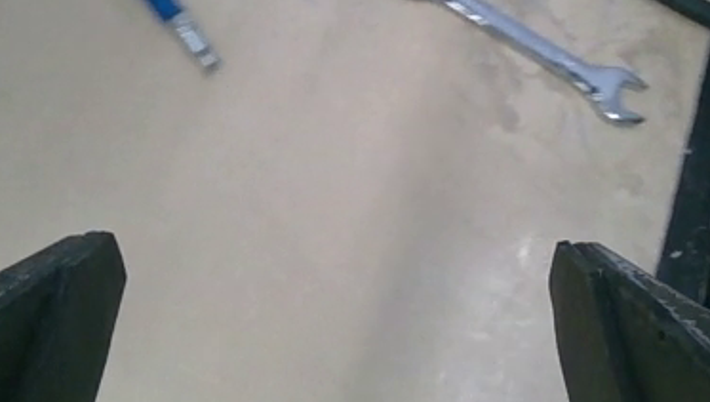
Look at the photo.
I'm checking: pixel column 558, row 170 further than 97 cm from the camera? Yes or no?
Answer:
No
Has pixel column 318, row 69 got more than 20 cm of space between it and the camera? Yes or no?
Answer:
Yes
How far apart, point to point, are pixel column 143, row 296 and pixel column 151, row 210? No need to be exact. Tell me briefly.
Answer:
It comes to 4 cm.
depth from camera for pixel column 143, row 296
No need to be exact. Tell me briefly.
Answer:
Estimated at 37 cm.
